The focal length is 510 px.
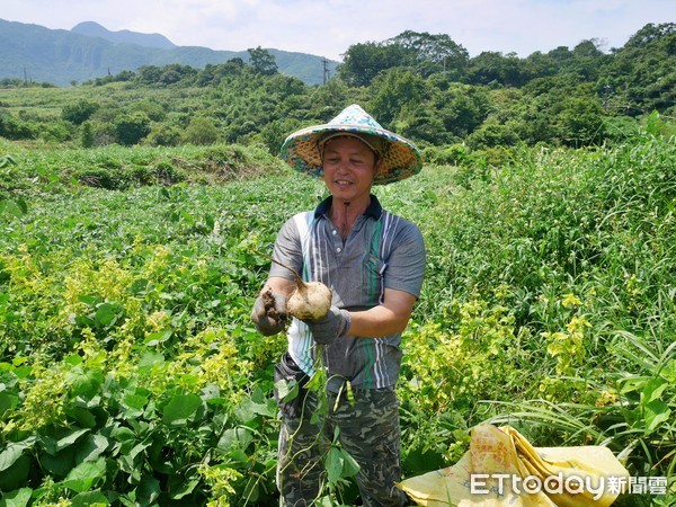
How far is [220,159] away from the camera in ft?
59.3

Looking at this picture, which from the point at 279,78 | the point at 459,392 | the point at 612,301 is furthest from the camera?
the point at 279,78

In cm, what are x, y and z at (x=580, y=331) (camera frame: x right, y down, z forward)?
(105, 34, 220)

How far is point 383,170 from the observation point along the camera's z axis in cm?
192

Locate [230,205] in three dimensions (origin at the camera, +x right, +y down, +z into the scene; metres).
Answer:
(-1.55, -0.69, 7.36)

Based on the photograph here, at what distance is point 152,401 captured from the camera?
2033mm

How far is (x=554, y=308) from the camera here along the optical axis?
316cm

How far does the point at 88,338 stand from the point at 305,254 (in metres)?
1.57

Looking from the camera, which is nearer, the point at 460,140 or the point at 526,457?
the point at 526,457

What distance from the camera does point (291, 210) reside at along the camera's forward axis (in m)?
6.53

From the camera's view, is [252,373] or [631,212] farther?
[631,212]

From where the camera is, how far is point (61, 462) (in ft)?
5.98

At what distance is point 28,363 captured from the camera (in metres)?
2.97

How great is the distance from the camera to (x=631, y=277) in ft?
9.58

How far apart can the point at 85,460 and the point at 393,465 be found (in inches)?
43.1

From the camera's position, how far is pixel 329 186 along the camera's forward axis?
167 cm

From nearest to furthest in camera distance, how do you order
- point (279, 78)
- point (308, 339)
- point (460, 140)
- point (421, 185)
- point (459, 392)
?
point (308, 339), point (459, 392), point (421, 185), point (460, 140), point (279, 78)

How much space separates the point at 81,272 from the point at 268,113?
48.4 meters

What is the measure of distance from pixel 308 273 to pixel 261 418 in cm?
77

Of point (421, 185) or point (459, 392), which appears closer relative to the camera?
point (459, 392)

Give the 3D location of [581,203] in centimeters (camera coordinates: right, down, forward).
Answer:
(186, -38, 388)

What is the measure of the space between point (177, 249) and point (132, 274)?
902 mm

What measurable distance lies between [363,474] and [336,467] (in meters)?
0.42
